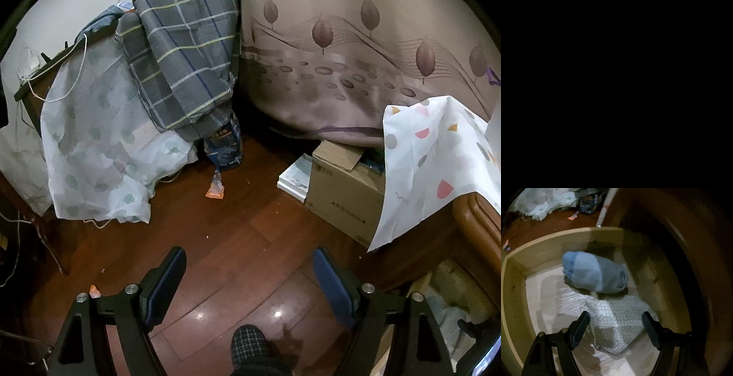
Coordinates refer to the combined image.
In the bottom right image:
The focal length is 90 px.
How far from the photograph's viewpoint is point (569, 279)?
0.140 meters

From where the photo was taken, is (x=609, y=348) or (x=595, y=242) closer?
(x=609, y=348)

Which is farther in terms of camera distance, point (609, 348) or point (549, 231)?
point (549, 231)

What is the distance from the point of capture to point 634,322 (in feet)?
0.421

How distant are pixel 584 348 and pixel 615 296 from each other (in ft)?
0.346

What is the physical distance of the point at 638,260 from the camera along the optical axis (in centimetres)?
21.1

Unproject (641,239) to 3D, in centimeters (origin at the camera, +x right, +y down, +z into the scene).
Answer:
(5.8, -10.8, 17.2)

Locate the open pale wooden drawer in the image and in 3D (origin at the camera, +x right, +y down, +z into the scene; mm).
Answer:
[544, 246], at (-96, -57, 83)

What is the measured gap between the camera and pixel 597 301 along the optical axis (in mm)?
128

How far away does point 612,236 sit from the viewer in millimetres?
135

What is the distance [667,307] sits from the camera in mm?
195

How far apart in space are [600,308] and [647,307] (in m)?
0.083

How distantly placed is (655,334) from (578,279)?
0.114m

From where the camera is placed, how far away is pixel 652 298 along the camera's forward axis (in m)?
0.194

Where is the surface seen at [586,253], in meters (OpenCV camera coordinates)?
(-0.041, -0.048, 0.114)

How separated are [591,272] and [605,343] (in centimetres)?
10.3

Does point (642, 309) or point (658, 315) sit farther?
point (658, 315)

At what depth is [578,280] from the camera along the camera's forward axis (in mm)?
117
